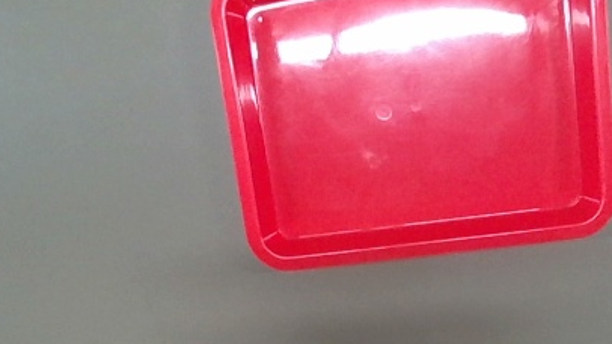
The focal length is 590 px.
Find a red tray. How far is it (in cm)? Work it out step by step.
Location: (412, 91)
Edge pixels: (229, 127), (611, 74)
Apparent size = √((611 − 229)² + (127 − 74)²) = 386 px
Real size ≈ 33.0 cm
Distance = focal length × real size ÷ apparent size = 590 × 33.0 ÷ 386 = 50.4 cm
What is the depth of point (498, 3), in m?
0.509
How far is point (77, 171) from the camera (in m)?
0.551
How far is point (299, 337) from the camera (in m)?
0.571
